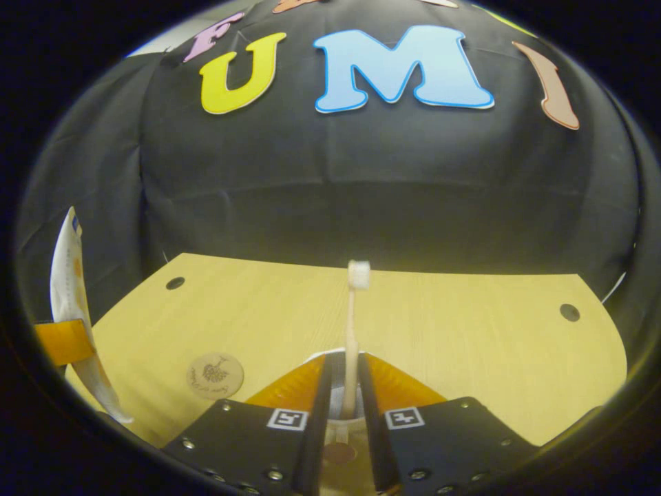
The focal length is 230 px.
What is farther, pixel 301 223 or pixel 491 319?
pixel 301 223

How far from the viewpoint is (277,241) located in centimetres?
54.4

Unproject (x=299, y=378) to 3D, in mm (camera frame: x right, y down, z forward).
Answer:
(-20, 84, 105)

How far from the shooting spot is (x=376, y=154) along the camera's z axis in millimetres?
378

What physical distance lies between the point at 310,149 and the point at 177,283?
46.5 centimetres

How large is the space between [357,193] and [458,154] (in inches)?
8.54

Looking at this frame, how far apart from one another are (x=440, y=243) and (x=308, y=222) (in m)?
0.29

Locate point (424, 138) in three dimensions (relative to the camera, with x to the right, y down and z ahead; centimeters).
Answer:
(16.5, -22.6, 32.9)

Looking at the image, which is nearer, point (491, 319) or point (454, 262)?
point (491, 319)

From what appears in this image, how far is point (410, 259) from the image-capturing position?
1.461 ft

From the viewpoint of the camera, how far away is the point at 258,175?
48.4cm

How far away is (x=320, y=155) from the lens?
1.370 feet

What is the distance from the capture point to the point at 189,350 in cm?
26.1

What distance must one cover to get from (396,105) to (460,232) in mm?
306

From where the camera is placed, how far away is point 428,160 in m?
0.34

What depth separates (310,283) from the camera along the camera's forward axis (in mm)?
421

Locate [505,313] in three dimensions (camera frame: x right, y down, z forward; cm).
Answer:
(28.4, 12.2, 26.4)

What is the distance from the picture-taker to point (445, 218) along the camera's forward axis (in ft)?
1.25

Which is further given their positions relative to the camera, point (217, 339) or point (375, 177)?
point (375, 177)

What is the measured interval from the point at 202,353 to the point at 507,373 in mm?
434

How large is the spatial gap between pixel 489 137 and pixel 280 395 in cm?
47.8

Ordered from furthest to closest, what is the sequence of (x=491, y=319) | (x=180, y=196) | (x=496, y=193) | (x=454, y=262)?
(x=180, y=196) → (x=454, y=262) → (x=496, y=193) → (x=491, y=319)

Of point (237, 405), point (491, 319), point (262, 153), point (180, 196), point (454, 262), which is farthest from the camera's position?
point (180, 196)
